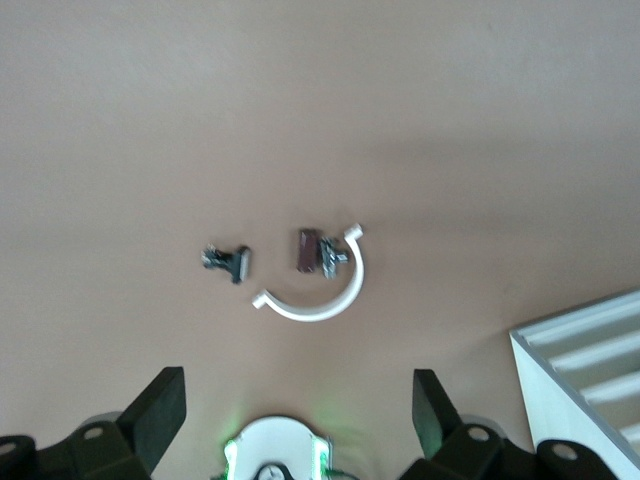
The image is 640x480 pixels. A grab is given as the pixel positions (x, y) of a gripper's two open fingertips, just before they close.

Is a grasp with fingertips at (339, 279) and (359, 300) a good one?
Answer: Yes

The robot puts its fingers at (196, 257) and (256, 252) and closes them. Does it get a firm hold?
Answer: Yes

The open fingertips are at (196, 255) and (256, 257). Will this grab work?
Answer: Yes

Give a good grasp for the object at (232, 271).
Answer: [[196, 257], [256, 264]]

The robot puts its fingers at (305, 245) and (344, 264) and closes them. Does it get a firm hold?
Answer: No

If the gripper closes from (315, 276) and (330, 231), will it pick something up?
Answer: Yes

